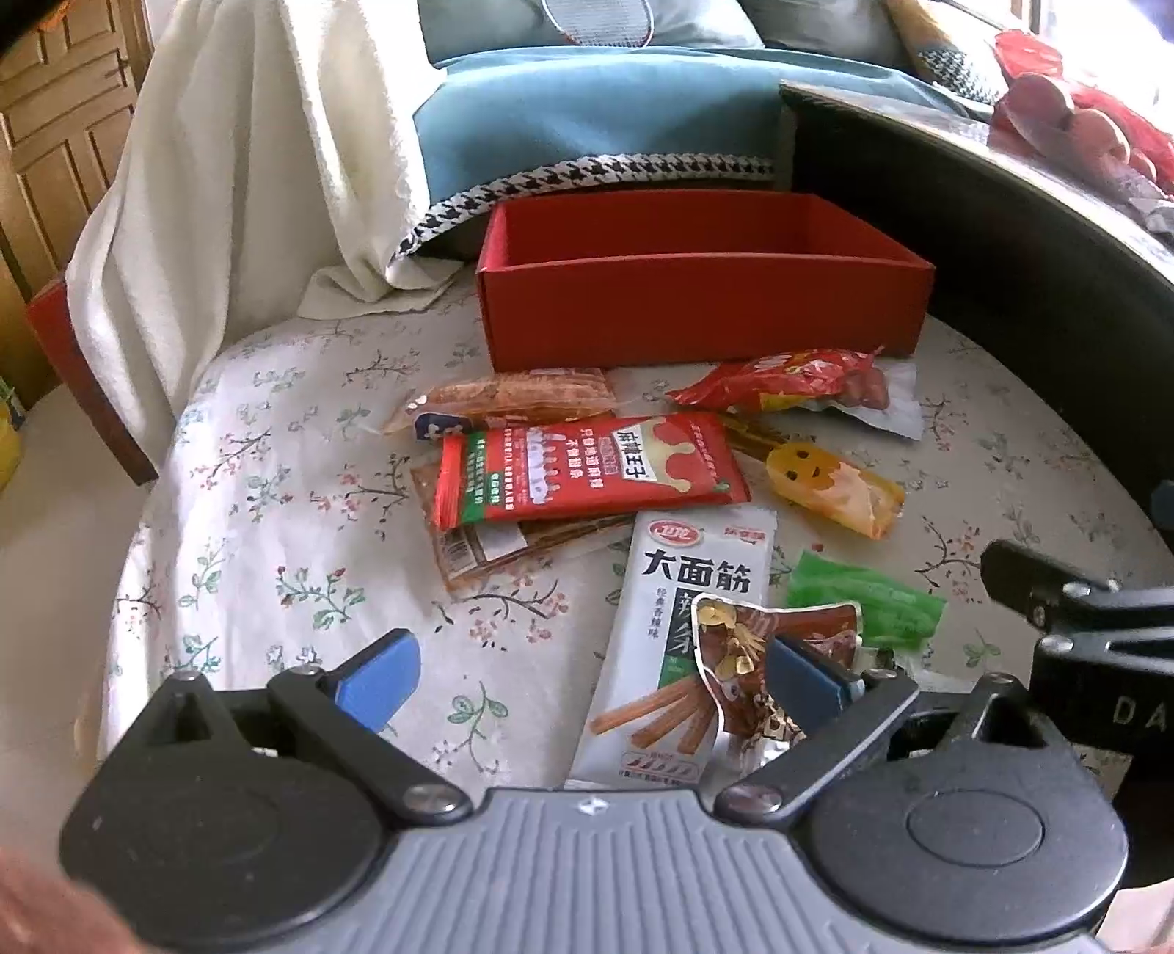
Query: Actual length of the red pack at <601, 465>, please.
Options: 72 mm | 130 mm | 39 mm | 22 mm
Result: 130 mm
Query: which one closer to camera, the white pack at <650, 730> or the red pack at <601, 465>?
Options: the red pack | the white pack
Result: the white pack
Query: Given the white towel at <266, 194> and the floral cloth at <279, 548>, return the one farther from the camera.
Options: the floral cloth | the white towel
Result: the white towel
